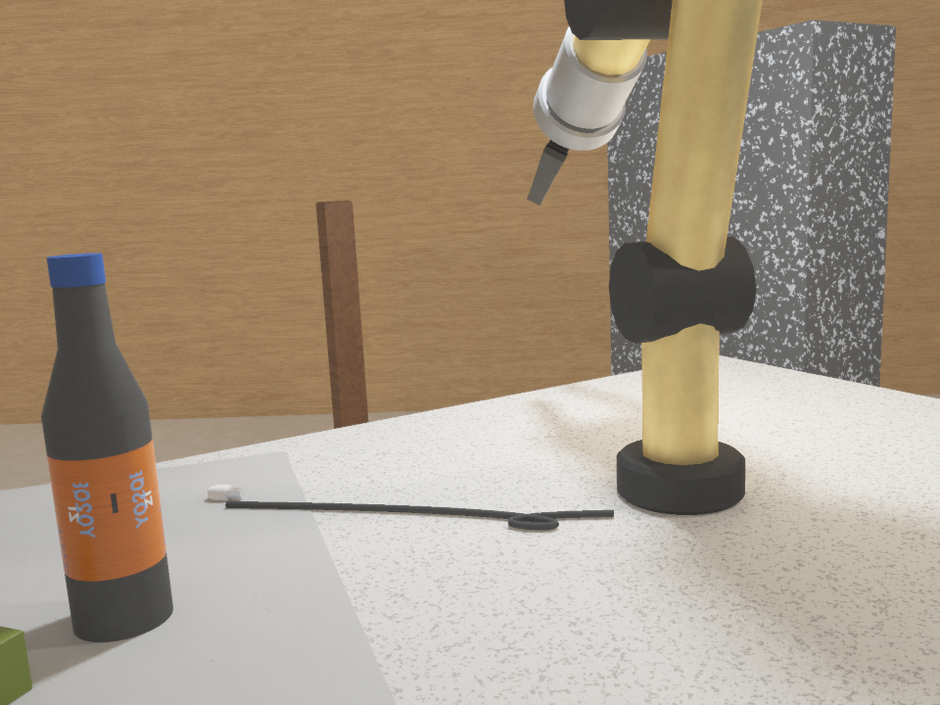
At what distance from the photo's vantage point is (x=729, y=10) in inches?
22.57

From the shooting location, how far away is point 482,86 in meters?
3.920

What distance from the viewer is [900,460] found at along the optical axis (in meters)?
0.772

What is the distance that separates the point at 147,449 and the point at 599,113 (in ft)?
1.562

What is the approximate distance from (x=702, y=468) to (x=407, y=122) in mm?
3522

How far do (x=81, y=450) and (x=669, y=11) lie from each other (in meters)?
0.509

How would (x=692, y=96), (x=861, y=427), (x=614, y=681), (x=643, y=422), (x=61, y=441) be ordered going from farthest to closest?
(x=861, y=427) → (x=643, y=422) → (x=692, y=96) → (x=61, y=441) → (x=614, y=681)

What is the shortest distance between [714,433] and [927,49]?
3852mm

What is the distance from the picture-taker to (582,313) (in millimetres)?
4099

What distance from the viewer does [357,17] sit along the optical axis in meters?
3.891

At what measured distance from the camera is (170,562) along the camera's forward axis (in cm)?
63.0

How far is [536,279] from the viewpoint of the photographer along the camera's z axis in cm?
407.9

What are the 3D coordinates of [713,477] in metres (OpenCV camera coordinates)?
(0.188, 0.096, 0.664)

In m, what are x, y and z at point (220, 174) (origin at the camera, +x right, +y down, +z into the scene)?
(-1.175, -0.838, 4.064)

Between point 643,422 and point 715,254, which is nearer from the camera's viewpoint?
point 715,254

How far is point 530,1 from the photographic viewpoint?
12.590 feet

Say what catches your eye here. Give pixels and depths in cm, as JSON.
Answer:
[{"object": "plug", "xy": [224, 493], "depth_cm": 74.6}]

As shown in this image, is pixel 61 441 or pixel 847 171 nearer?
pixel 61 441
